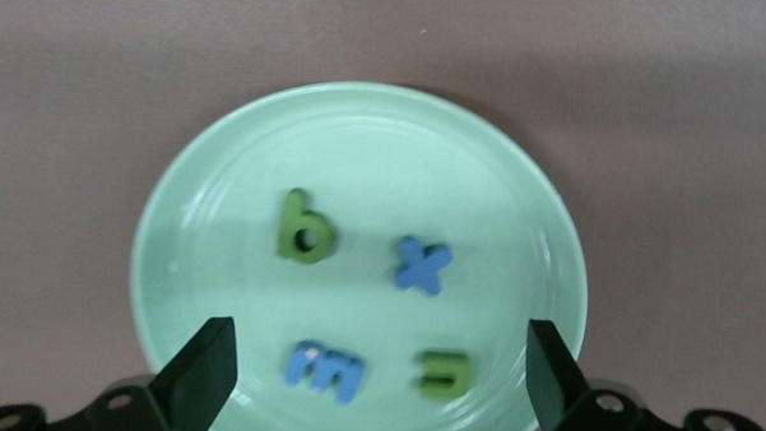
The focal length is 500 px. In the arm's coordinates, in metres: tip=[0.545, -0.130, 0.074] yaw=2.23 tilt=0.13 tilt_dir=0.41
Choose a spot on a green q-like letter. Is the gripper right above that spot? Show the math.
Green q-like letter: pixel (305, 227)
Spot straight below the gripper: (394, 258)
Offset right in the image: about -0.040 m
Offset up in the image: about 0.018 m
Image right, in the arm's axes = (cos(yaw), sin(yaw)) = (cos(2.23), sin(2.23)) = (-0.612, 0.790)
Image up, in the arm's axes = (-sin(yaw), cos(yaw)) = (-0.790, -0.612)
Move = offset right * image right + offset up * image up = -0.040 * (-0.612, 0.790) + 0.018 * (-0.790, -0.612) = (0.010, -0.043) m
Target = tip + move = (0.545, -0.130) + (0.010, -0.043) = (0.555, -0.173) m
Length of the move = sqrt(0.010^2 + (-0.043)^2) = 0.044 m
Lined up (within 0.02 m)? 0.044 >= 0.02, so no
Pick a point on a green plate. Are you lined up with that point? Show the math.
Green plate: pixel (384, 142)
Spot straight below the gripper: (394, 258)
Offset right in the image: about -0.003 m
Offset up in the image: about 0.057 m
Image right, in the arm's axes = (cos(yaw), sin(yaw)) = (cos(2.23), sin(2.23)) = (-0.612, 0.790)
Image up, in the arm's axes = (-sin(yaw), cos(yaw)) = (-0.790, -0.612)
Move = offset right * image right + offset up * image up = -0.003 * (-0.612, 0.790) + 0.057 * (-0.790, -0.612) = (-0.043, -0.037) m
Target = tip + move = (0.545, -0.130) + (-0.043, -0.037) = (0.502, -0.167) m
Length of the move = sqrt((-0.043)^2 + (-0.037)^2) = 0.057 m
Lined up (within 0.02 m)? 0.057 >= 0.02, so no
